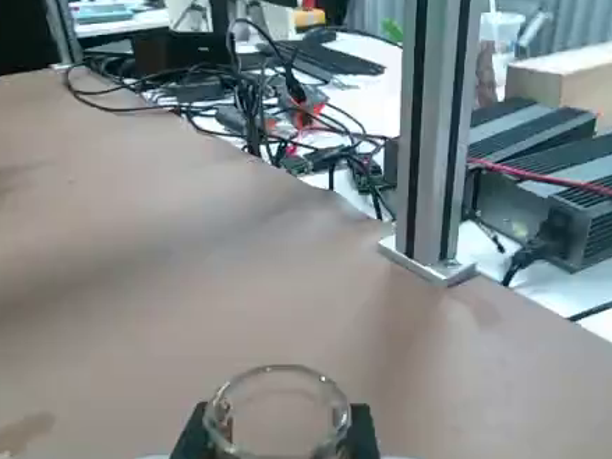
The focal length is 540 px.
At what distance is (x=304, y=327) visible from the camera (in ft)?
1.296

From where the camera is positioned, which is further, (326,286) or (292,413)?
(326,286)

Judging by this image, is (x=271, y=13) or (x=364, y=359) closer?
(x=364, y=359)

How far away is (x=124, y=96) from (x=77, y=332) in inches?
28.61

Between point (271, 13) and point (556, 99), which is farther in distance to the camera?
point (271, 13)

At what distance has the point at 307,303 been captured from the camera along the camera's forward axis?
0.419 metres

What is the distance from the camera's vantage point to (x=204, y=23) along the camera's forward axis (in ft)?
5.008

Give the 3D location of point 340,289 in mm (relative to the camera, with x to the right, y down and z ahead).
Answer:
(28, 48, 434)

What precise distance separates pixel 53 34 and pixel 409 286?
3.989 ft

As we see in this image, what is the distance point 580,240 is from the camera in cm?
42.8

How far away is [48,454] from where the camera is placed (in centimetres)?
30.5

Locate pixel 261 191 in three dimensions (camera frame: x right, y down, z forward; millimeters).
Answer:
(-50, -42, 613)

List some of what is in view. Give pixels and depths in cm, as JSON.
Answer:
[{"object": "conical flask", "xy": [278, 444], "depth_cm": 15.0}]

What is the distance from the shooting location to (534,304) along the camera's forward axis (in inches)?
15.91

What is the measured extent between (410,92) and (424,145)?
0.040m

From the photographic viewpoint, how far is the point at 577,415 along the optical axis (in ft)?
1.013

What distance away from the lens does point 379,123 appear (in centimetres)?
78.9

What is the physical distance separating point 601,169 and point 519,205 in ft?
0.308
